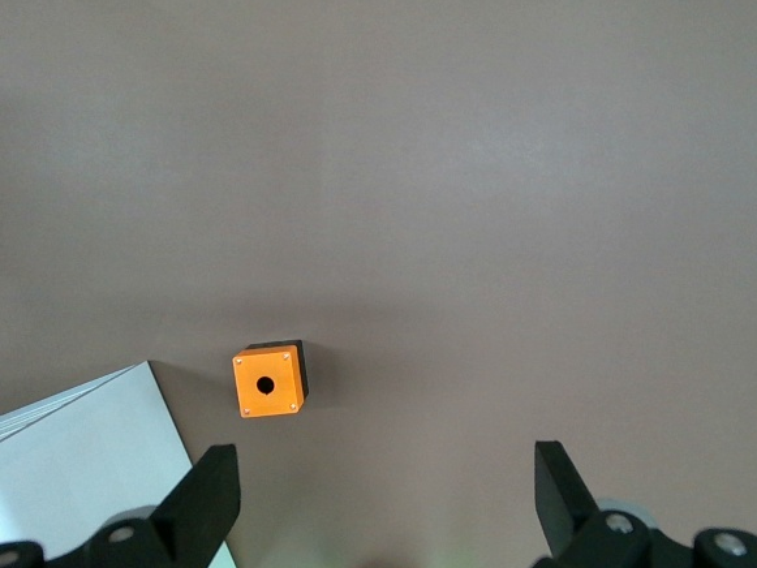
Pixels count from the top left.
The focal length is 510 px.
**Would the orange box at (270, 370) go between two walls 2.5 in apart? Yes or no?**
No

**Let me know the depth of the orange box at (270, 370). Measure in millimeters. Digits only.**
608

